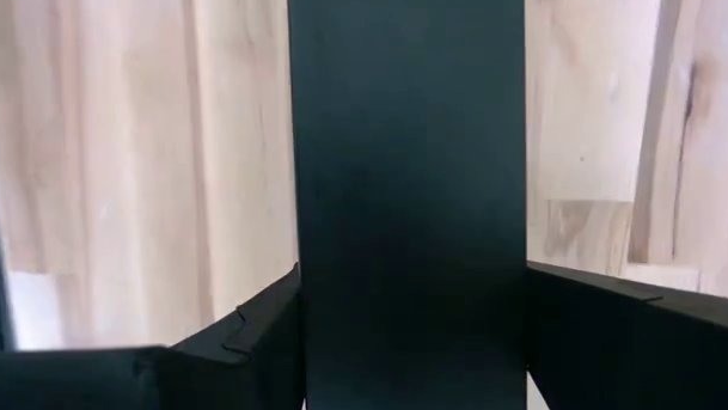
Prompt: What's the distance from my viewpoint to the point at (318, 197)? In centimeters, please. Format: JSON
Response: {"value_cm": 8.2}

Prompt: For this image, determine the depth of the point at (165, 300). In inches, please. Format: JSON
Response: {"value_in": 9.2}

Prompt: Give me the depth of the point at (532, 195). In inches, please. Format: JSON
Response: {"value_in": 7.6}

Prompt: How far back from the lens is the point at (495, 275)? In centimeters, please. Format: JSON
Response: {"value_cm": 8.4}

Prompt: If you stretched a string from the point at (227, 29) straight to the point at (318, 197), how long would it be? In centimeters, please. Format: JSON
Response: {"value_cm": 16.2}

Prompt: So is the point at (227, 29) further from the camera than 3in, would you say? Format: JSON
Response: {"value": true}

